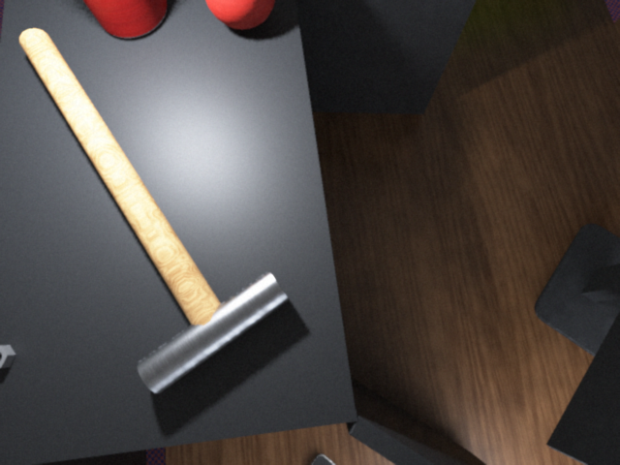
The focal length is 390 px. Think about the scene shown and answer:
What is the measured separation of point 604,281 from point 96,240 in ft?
2.49

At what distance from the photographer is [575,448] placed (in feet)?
1.69

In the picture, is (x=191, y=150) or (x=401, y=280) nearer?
(x=191, y=150)

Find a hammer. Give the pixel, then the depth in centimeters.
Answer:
(154, 234), 28.5 centimeters

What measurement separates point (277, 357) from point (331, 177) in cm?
54.2

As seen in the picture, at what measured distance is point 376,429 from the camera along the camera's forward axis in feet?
0.89

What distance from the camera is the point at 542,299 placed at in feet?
2.29

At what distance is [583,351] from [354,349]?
40.4 centimetres

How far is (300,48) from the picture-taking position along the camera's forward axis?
1.160ft

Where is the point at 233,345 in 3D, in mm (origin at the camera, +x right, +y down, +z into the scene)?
(-57, 84, 287)

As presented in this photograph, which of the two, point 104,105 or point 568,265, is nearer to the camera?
point 104,105

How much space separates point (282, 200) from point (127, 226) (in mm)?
128

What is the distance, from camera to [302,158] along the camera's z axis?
325 millimetres

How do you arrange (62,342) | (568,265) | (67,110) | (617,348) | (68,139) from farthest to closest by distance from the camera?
(568,265) → (617,348) → (68,139) → (67,110) → (62,342)

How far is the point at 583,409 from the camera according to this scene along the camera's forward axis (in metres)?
0.55

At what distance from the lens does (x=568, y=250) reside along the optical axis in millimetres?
722

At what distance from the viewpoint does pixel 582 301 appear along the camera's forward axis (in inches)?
27.34

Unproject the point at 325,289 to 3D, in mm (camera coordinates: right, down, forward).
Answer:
(12, 43, 296)
